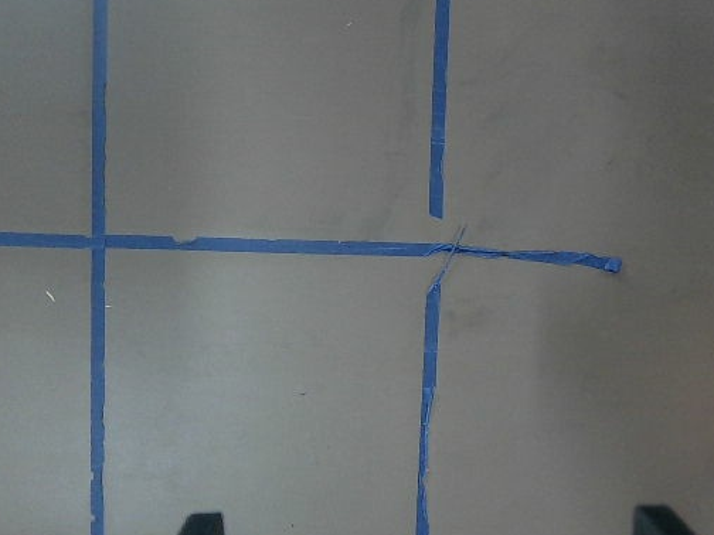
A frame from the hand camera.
Q: quick q: the surface at x=655, y=296 under 30 centimeters from the cam? Answer yes or no.
A: No
Q: depth of the surface at x=482, y=137
Roughly is fine.
A: 47 centimeters
Q: If I'm looking through this camera, how far away is the surface at x=520, y=382? Roughly is fine.
A: 48 centimeters
Q: Tell me the distance between the camera and the surface at x=582, y=193. Roughly is fine.
A: 47 centimeters
Q: Guess how far the surface at x=641, y=442 is from the lens. Roughly is fine.
A: 48 centimeters
Q: Estimate the real-world distance between the surface at x=54, y=401 and the surface at x=655, y=296. Roughly is fine.
A: 45 centimeters
Q: Is the gap between the camera and the surface at x=54, y=401 smaller than 30 centimeters? Answer yes or no.
A: No
